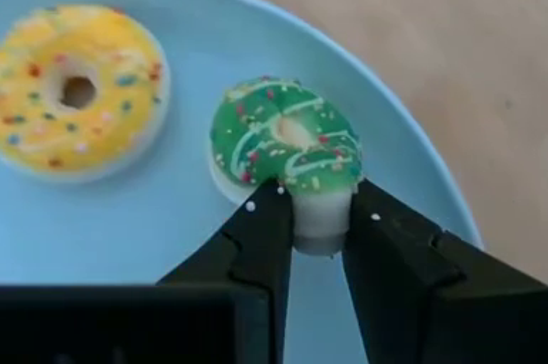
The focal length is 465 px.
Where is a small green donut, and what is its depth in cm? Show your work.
Location: (285, 149)
Edges: (219, 104), (350, 201)
Size in the image = √((350 − 219)² + (201 − 104)²) = 163 px
Physical size ≈ 3.7 cm
Depth = focal length × physical size / size in the image = 465 × 3.7 / 163 = 10.6 cm
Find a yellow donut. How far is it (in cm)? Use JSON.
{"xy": [75, 91], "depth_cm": 11.7}
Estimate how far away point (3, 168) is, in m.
0.123
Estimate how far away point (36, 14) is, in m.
0.118
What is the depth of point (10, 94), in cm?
11.1
